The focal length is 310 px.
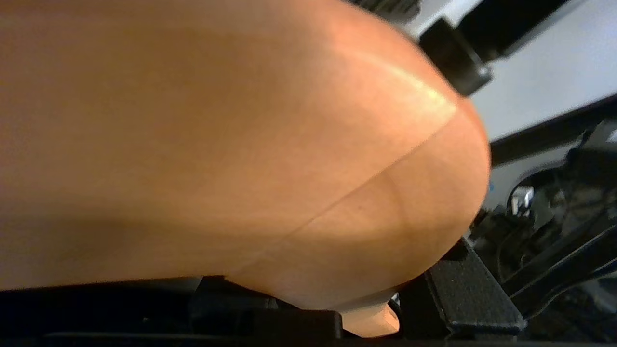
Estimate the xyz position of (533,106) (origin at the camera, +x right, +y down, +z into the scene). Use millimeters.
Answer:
(867, -269, 1236)

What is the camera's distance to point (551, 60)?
1.141 metres

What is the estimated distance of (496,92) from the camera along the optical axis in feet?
4.261

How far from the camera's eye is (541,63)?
1164 millimetres

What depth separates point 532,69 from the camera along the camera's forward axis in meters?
1.189

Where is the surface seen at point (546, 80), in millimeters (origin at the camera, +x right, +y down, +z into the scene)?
(872, -354, 1173)

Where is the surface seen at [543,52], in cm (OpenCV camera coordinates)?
(84.0, -44.8, 114.7)

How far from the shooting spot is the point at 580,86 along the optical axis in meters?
1.118

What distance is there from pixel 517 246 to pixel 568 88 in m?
0.927

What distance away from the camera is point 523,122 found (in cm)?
128.3

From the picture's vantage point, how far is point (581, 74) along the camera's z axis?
1.103 m

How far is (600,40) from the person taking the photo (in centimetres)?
104.2

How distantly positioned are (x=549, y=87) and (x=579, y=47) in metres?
0.147

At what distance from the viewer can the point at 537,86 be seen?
3.945ft
